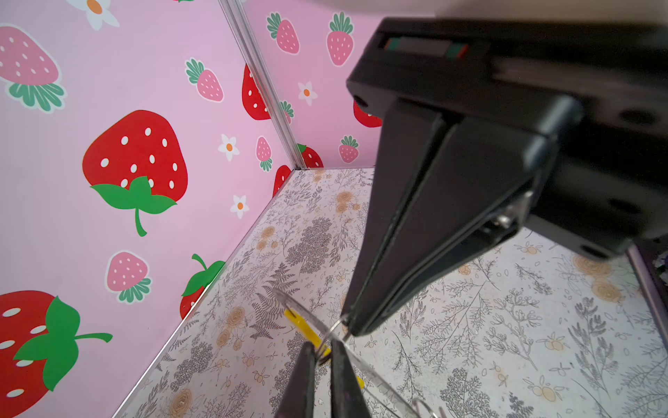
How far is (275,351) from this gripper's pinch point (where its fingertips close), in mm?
356

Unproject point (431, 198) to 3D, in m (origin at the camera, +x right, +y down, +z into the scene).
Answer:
(0.032, -0.006, 0.068)

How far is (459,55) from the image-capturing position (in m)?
0.069

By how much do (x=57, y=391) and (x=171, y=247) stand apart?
261mm

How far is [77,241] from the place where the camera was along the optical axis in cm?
38.3

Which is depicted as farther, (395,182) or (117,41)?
(117,41)

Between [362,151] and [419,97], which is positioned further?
[362,151]

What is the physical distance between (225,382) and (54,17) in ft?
1.937

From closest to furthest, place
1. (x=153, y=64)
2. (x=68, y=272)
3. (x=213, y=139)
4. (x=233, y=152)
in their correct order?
(x=68, y=272)
(x=153, y=64)
(x=213, y=139)
(x=233, y=152)

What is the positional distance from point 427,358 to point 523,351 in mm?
118

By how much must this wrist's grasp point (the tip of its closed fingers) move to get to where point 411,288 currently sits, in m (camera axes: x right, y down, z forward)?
(0.037, -0.024, 0.002)

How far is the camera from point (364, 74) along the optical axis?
0.087 meters

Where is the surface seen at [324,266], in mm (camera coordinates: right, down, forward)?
(1, 94, 489)

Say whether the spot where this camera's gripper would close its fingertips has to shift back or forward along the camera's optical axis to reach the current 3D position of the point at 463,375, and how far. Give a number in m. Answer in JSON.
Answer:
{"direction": "forward", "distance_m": 0.207}

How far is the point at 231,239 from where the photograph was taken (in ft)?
2.107

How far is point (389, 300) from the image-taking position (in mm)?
85

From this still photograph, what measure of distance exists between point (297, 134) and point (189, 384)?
0.673m

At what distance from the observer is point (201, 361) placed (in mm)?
433

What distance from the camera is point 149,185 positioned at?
0.468 m

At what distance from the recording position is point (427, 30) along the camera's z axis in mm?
78

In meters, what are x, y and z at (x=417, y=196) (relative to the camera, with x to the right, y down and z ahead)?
(0.029, -0.006, 0.072)

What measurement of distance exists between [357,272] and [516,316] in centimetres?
36.6

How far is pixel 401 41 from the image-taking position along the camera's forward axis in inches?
3.26

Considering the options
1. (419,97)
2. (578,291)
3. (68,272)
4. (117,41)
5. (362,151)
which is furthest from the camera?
(362,151)

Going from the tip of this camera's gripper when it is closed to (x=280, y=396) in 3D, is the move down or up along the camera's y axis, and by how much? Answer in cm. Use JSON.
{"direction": "down", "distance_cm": 19.9}

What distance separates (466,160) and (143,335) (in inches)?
24.40

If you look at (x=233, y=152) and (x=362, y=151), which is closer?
(x=233, y=152)
